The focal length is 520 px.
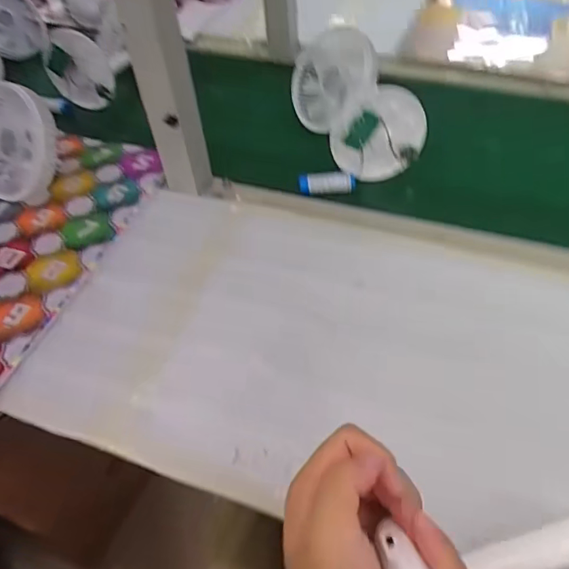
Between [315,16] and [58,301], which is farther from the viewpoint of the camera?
[315,16]

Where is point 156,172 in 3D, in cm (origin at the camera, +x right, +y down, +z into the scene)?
(-16.1, -14.0, 65.4)

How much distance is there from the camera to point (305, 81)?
72.7 centimetres

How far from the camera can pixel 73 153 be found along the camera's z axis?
0.676m

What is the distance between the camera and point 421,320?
0.632 meters

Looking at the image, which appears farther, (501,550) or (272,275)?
(272,275)

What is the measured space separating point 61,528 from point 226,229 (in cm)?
75.7

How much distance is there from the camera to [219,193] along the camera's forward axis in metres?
0.623

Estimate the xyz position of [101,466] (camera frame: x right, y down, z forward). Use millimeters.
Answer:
(-370, 368, 1053)

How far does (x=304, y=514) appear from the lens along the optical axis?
0.253 m

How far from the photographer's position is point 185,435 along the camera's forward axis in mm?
472

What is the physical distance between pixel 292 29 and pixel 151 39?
0.394m

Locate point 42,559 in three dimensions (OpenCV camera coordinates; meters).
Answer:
(-0.455, 0.517, 0.979)

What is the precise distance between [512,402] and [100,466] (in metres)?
0.810

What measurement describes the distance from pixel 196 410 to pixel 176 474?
5.9 centimetres

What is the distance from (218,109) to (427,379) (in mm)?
457

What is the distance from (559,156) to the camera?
28.51 inches

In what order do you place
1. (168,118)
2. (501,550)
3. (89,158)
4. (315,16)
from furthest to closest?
(315,16) → (89,158) → (168,118) → (501,550)

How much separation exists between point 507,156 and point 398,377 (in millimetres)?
340

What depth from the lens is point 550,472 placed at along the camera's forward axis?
573mm

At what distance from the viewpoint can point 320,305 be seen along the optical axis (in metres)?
0.604

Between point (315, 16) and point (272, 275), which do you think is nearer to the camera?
point (272, 275)

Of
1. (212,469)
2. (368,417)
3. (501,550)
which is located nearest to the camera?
(501,550)
